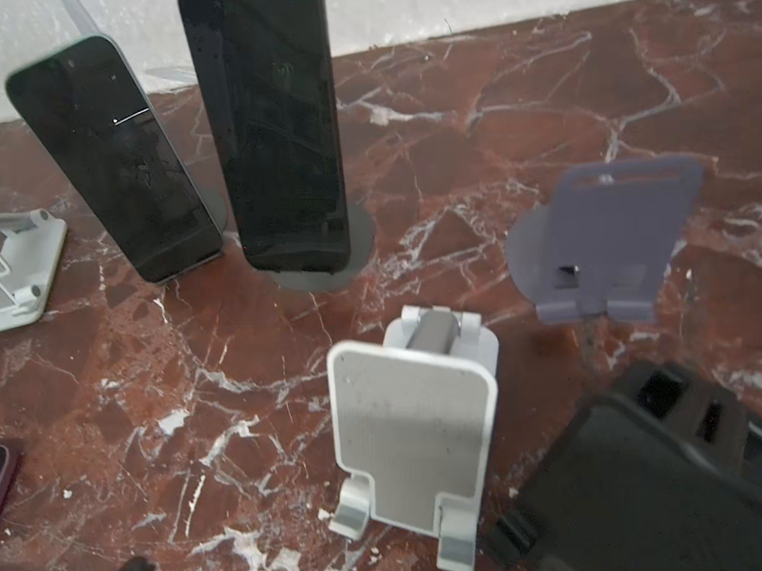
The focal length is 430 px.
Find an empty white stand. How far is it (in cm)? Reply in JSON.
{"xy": [411, 431], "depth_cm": 17.7}
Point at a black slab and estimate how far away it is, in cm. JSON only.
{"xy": [667, 530], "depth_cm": 13.3}
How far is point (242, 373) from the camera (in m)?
0.29
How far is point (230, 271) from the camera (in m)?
0.33
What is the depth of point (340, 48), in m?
0.47
